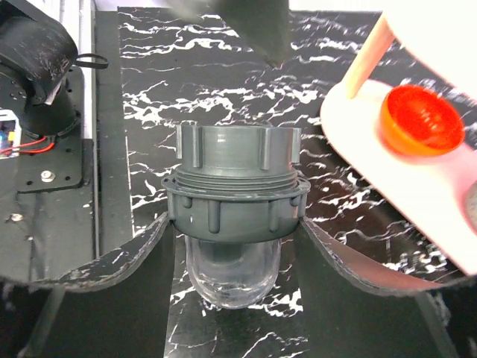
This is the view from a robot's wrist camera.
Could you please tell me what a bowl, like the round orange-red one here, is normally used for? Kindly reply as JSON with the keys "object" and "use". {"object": "bowl", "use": "holding food or other small items"}
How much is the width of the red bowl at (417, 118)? ~4.4 inches.
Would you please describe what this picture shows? A gripper's dark fingers are around a clear container with a grey ridged top, above a black surface with white marbling, with an orange-red bowl on a pale pink surface to the right and some dark equipment to the left.
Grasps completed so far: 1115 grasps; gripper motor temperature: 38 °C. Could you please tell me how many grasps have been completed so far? So far, 1115 grasps have been completed.
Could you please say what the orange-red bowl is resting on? The orange-red bowl is on a pale pink surface.
